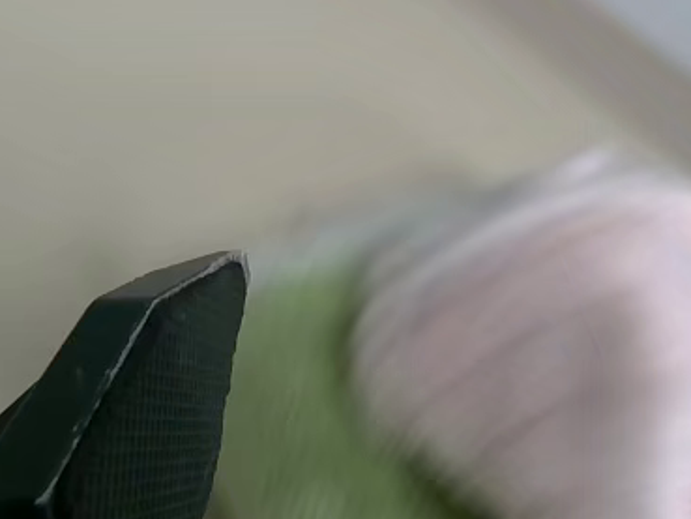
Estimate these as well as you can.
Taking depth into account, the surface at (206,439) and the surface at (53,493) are 3.0 cm apart.
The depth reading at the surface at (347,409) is 15.3 cm.
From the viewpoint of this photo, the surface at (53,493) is 6.0 cm away.
